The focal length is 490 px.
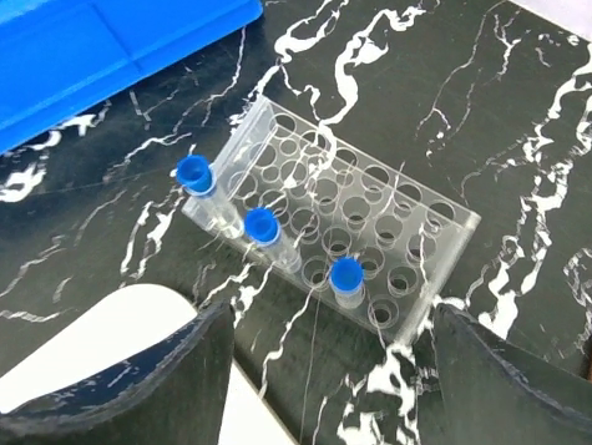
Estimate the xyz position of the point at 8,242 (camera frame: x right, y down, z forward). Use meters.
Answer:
(-0.168, 0.012, 0.300)

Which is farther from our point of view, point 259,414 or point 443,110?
point 443,110

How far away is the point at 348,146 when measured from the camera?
0.929 feet

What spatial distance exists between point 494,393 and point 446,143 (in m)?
0.219

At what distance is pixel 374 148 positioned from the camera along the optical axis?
290 mm

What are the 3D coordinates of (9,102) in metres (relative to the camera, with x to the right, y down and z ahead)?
(-0.154, -0.064, 0.282)

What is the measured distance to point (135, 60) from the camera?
299 mm

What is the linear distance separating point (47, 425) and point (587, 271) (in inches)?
10.81

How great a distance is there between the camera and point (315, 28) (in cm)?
31.6

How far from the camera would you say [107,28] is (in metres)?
0.270

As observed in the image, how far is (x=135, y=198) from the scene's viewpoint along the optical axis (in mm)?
298

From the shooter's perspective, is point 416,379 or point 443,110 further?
point 443,110

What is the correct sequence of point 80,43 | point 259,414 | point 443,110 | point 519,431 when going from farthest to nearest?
1. point 443,110
2. point 80,43
3. point 259,414
4. point 519,431

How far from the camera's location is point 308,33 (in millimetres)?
315

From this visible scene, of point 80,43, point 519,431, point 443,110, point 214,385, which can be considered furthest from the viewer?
point 443,110

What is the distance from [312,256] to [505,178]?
0.398ft

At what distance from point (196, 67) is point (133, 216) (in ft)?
0.330

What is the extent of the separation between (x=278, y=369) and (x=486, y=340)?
175 mm

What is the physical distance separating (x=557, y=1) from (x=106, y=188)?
29.2cm

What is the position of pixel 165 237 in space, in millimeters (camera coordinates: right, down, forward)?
(-75, 9, 290)

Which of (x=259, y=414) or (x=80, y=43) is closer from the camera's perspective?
(x=259, y=414)

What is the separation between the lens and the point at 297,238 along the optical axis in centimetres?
26.8

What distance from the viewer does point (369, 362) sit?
0.846 ft
